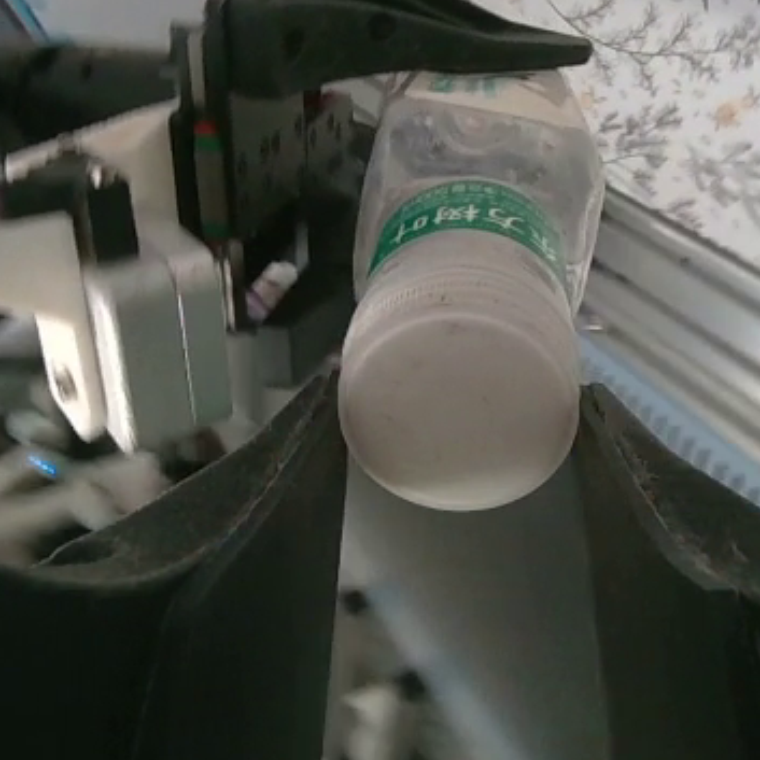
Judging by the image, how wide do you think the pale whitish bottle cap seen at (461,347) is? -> 1.5 inches
